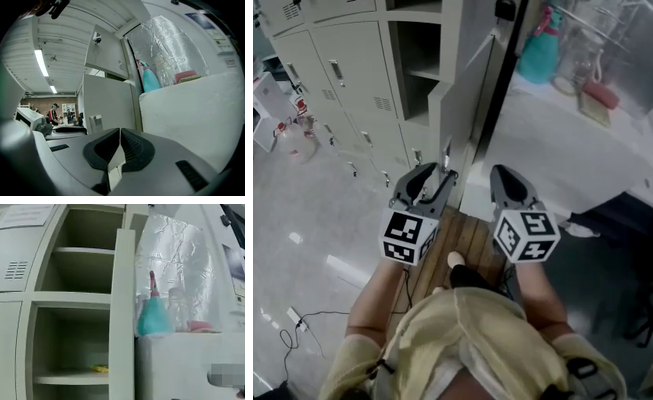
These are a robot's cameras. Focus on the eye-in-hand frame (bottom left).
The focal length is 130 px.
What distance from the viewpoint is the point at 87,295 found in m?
0.386

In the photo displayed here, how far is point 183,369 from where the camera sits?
0.922 feet

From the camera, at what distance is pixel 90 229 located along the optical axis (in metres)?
0.651

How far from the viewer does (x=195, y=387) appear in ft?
0.859

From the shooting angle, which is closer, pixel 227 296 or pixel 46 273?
pixel 46 273

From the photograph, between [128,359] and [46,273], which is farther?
[46,273]

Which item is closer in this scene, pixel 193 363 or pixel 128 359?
pixel 128 359

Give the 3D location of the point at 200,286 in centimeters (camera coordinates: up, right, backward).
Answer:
(8.9, 35.7, -56.5)

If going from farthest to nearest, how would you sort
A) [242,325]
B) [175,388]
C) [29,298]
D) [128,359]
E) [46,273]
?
[242,325] > [46,273] > [29,298] > [175,388] > [128,359]

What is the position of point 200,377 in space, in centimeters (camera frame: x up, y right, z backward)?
(-19.4, 20.6, -27.4)

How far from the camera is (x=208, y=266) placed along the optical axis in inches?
24.51

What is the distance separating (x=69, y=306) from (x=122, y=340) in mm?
316

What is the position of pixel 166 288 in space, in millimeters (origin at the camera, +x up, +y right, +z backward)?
(58, 174, -528)

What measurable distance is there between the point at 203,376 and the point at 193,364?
0.049m

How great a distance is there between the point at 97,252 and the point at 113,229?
217 mm

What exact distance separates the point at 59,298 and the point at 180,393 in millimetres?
410

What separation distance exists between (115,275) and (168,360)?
10.15 inches

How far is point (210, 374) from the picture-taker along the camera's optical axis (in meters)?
0.125

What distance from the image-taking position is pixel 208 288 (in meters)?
0.567

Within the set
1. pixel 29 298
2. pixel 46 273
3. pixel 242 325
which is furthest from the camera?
pixel 242 325

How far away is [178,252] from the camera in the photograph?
619 mm

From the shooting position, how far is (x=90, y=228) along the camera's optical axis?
25.46 inches

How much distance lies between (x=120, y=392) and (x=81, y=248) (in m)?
0.528
